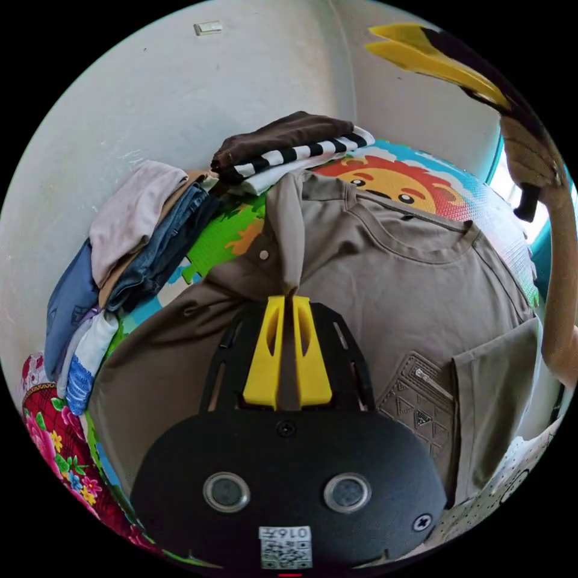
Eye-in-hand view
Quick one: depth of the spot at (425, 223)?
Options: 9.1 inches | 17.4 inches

9.1 inches

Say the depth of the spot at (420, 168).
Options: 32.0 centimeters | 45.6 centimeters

32.0 centimeters

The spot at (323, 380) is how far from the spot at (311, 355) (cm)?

1.4 centimeters

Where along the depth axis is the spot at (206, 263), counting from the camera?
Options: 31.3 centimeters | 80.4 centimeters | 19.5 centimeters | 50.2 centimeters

31.3 centimeters

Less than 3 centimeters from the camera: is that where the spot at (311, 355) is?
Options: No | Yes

No

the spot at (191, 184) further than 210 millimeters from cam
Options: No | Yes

Yes

